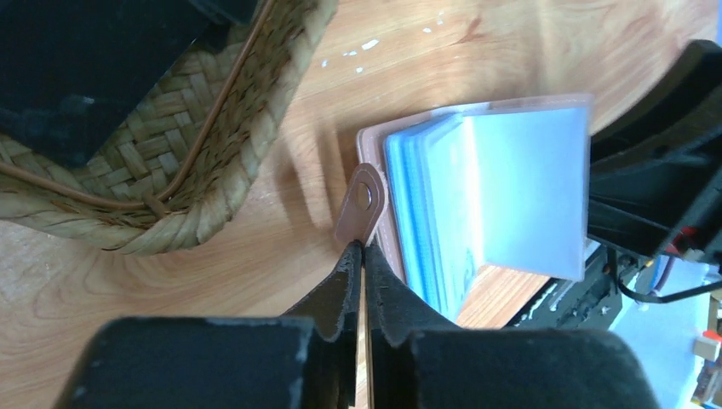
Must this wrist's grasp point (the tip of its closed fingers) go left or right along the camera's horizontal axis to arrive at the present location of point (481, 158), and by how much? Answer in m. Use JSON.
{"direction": "right", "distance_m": 0.060}

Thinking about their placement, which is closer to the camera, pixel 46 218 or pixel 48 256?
pixel 46 218

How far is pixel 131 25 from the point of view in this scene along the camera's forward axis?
0.107 metres

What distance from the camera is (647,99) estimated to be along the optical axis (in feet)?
0.667

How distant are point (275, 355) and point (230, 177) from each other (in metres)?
0.055

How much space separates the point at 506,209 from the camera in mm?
192

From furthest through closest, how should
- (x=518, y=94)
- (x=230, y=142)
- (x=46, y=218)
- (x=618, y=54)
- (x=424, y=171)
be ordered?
(x=618, y=54) → (x=518, y=94) → (x=424, y=171) → (x=230, y=142) → (x=46, y=218)

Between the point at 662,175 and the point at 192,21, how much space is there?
218 mm

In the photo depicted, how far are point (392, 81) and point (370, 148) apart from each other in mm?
37

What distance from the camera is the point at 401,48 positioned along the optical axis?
0.179 m

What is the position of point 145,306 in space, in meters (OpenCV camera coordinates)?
(-0.078, 0.035, 0.128)

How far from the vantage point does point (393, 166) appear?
0.162 metres

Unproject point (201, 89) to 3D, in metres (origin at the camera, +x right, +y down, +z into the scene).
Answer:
(-0.058, -0.041, 0.127)

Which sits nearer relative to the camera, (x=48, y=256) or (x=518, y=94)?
(x=48, y=256)

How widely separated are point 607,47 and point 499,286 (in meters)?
0.225

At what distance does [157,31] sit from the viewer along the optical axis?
0.112 metres

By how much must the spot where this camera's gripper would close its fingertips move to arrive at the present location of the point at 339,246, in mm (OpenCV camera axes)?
(-12, 1, 25)

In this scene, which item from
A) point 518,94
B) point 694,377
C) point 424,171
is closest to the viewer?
point 424,171

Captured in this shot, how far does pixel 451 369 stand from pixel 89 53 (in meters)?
0.125

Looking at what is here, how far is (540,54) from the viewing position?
251mm

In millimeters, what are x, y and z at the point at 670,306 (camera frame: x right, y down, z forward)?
(451, 146, 542)

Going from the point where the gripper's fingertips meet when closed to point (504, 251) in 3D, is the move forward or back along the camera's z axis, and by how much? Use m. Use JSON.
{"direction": "forward", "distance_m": 0.050}

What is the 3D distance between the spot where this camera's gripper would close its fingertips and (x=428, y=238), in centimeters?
3.2

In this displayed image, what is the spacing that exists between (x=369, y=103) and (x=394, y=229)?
60 mm

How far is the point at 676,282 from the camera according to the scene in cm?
51.5

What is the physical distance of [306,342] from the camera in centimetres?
3.3

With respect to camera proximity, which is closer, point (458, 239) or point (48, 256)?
point (48, 256)
